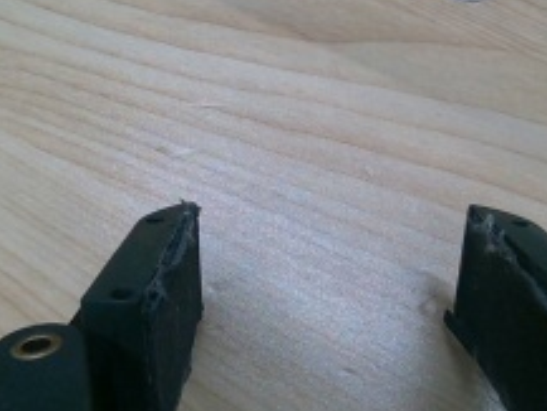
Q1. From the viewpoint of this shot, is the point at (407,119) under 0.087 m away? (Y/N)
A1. N

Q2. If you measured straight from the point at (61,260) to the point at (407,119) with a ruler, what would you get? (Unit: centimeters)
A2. It comes to 9 cm.

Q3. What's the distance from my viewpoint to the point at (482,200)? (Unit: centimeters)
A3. Around 12 cm.

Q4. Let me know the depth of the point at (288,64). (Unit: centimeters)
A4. Roughly 14 cm.

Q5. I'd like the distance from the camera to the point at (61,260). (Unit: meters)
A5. Somewhere near 0.12 m.

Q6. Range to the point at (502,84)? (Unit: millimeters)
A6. The depth is 139 mm.

